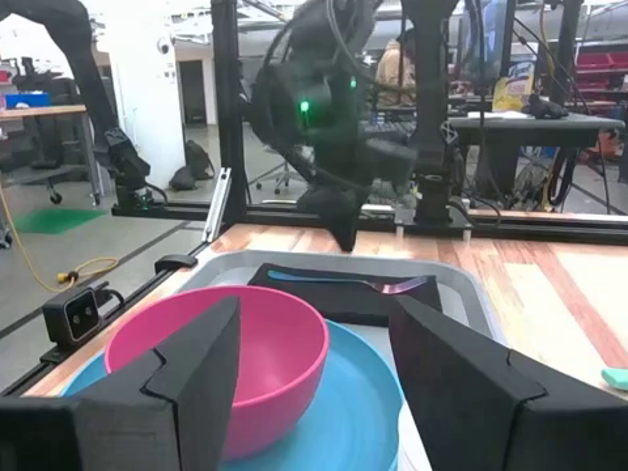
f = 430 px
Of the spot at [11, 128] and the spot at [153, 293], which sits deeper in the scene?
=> spot at [11, 128]
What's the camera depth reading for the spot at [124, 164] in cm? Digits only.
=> 81.2
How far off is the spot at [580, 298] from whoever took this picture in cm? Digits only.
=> 53.3
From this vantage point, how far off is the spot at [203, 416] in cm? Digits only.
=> 6.9
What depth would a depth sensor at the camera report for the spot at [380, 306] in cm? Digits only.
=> 49.2
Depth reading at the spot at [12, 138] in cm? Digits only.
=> 330.2
